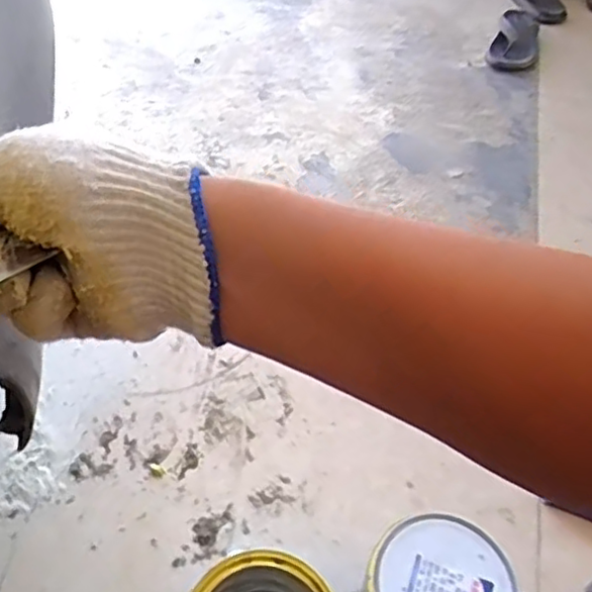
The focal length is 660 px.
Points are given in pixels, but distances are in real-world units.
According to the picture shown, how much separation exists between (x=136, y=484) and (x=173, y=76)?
0.95m

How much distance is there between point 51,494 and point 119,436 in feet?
0.37

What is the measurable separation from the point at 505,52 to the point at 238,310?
1.48 meters

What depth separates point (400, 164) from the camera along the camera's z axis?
1310mm

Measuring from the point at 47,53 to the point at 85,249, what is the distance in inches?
21.35

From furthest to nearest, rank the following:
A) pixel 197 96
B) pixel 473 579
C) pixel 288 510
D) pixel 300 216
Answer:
1. pixel 197 96
2. pixel 288 510
3. pixel 473 579
4. pixel 300 216

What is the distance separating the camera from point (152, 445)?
92.7 cm

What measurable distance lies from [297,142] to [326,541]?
0.79 m

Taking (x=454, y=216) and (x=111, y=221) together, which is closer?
(x=111, y=221)

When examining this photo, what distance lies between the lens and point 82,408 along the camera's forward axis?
0.96 m

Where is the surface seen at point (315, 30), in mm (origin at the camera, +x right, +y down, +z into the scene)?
(49, -658, 1608)

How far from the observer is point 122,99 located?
140.3cm

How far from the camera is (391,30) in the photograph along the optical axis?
1.60m

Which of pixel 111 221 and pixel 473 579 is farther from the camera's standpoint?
pixel 473 579

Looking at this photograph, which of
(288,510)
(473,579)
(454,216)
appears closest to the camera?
(473,579)

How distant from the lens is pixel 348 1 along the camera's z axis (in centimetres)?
169.1

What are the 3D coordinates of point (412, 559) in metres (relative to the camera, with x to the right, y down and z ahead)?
(0.119, 0.267, 0.697)

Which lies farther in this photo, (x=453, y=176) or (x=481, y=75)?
(x=481, y=75)

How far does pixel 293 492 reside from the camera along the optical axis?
89.7 cm

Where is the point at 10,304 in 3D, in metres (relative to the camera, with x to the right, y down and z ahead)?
(-0.116, 0.003, 0.266)

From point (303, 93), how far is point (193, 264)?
1253mm

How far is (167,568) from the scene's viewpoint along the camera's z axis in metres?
0.83

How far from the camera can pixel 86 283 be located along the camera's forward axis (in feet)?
0.89
